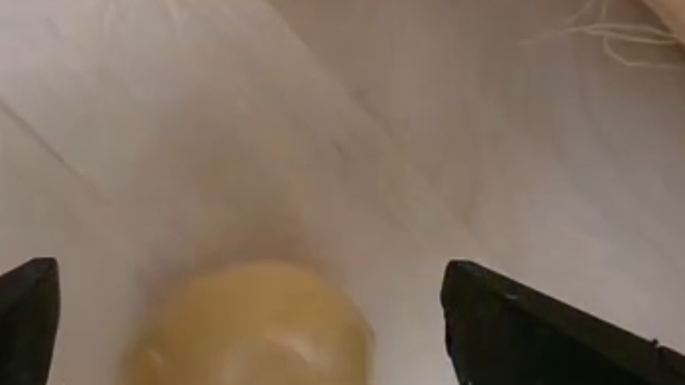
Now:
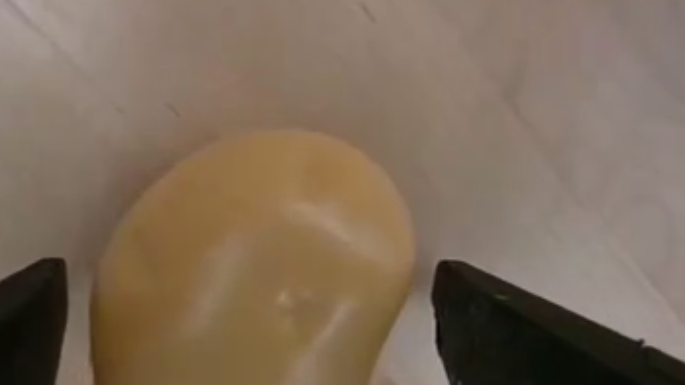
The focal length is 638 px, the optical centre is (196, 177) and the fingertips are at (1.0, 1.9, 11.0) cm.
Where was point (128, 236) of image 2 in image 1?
[143, 349]
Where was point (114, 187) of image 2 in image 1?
[133, 299]
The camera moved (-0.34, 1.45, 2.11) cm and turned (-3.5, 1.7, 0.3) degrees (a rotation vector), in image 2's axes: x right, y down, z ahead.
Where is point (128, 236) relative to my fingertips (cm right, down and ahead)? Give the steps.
Match in image 1: (143, 349)
Lens distortion: small
With the camera's turn undone = (143, 349) rotated by (3.5, -1.7, -0.3) degrees = (126, 309)
Disparity in y = 309 - 236 = 73 px
Pixels from centre = 309 - 177 = 132 px
Depth = (focal length * move down - pixels from centre * move ahead) / disparity = (638 * 1.45 - 132 * 2.11) / 73 = (925.1 - 278.52) / 73 = 646.58 / 73 = 8.9 cm
Right of the camera = (x - centre x) * depth / focal length = (128 - 196) * 8.9 / 638 = -0.9 cm
Down from the camera = (y - centre y) * depth / focal length = (236 - 177) * 8.9 / 638 = 0.8 cm
From the fingertips = (right, down, depth) - fingertips = (-0.9, 0.8, 8.9) - (1.0, 1.9, 11.0) = (-1.9, -1.1, -2.1) cm
Would closing now pinch that exact spot? maybe
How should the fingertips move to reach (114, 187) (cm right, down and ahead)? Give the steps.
Match in image 1: (133, 299)
Lens distortion: small
With the camera's turn undone = (133, 299) rotated by (3.5, -1.7, -0.3) degrees = (115, 260)
Disparity in y = 260 - 187 = 73 px
Pixels from centre = 260 - 177 = 83 px
Depth = (focal length * move down - pixels from centre * move ahead) / disparity = (638 * 1.45 - 83 * 2.11) / 73 = (925.1 - 175.13) / 73 = 749.97 / 73 = 10.3 cm
Right of the camera = (x - centre x) * depth / focal length = (114 - 196) * 10.3 / 638 = -1.3 cm
Down from the camera = (y - centre y) * depth / focal length = (187 - 177) * 10.3 / 638 = 0.2 cm
From the fingertips = (right, down, depth) - fingertips = (-1.3, 0.2, 10.3) - (1.0, 1.9, 11.0) = (-2.3, -1.7, -0.7) cm
Would closing now pinch that exact spot? no
